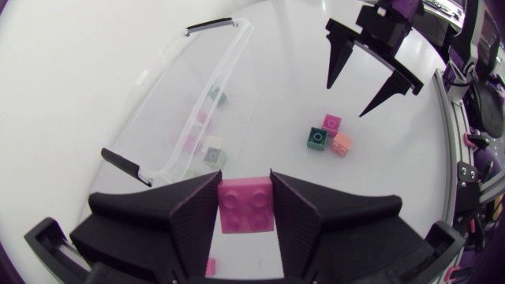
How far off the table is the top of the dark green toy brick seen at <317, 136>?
0.9 inches.
